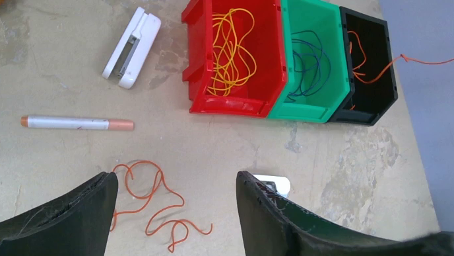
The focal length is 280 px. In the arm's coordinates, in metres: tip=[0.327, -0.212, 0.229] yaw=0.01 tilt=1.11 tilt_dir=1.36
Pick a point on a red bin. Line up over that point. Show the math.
Red bin: pixel (197, 47)
Where the gripper would land: (110, 187)
Offset right in the picture ≈ 0.091 m
Offset up in the picture ≈ 0.177 m
Picture right, in the arm's axes = (cos(yaw), sin(yaw)) = (cos(0.01), sin(0.01)) = (1.000, 0.010)
Picture up, in the arm's axes = (-sin(yaw), cos(yaw)) = (-0.010, 1.000)
Move = offset right * picture right + offset up * picture up = 0.091 * (1.000, 0.010) + 0.177 * (-0.010, 1.000) = (0.089, 0.178) m
Target = tip + move = (0.327, -0.212) + (0.089, 0.178) = (0.416, -0.034) m
Length of the move = sqrt(0.089^2 + 0.178^2) = 0.199 m
Lined up already (within 0.02 m)? 0.199 >= 0.02, so no
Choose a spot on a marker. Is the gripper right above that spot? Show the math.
Marker: pixel (77, 124)
Where the gripper would land: (110, 187)
Offset right in the picture ≈ -0.043 m
Offset up in the picture ≈ 0.070 m
Picture right, in the arm's axes = (cos(yaw), sin(yaw)) = (cos(0.01), sin(0.01)) = (1.000, 0.010)
Picture up, in the arm's axes = (-sin(yaw), cos(yaw)) = (-0.010, 1.000)
Move = offset right * picture right + offset up * picture up = -0.043 * (1.000, 0.010) + 0.070 * (-0.010, 1.000) = (-0.044, 0.070) m
Target = tip + move = (0.327, -0.212) + (-0.044, 0.070) = (0.283, -0.142) m
Length of the move = sqrt((-0.044)^2 + 0.070^2) = 0.083 m
Lined up (within 0.02 m)? 0.083 >= 0.02, so no
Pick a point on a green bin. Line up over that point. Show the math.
Green bin: pixel (302, 110)
Where the gripper would land: (110, 187)
Offset right in the picture ≈ 0.265 m
Offset up in the picture ≈ 0.116 m
Picture right, in the arm's axes = (cos(yaw), sin(yaw)) = (cos(0.01), sin(0.01)) = (1.000, 0.010)
Picture up, in the arm's axes = (-sin(yaw), cos(yaw)) = (-0.010, 1.000)
Move = offset right * picture right + offset up * picture up = 0.265 * (1.000, 0.010) + 0.116 * (-0.010, 1.000) = (0.264, 0.119) m
Target = tip + move = (0.327, -0.212) + (0.264, 0.119) = (0.591, -0.093) m
Length of the move = sqrt(0.264^2 + 0.119^2) = 0.290 m
Lined up already (within 0.02 m)? 0.290 >= 0.02, so no
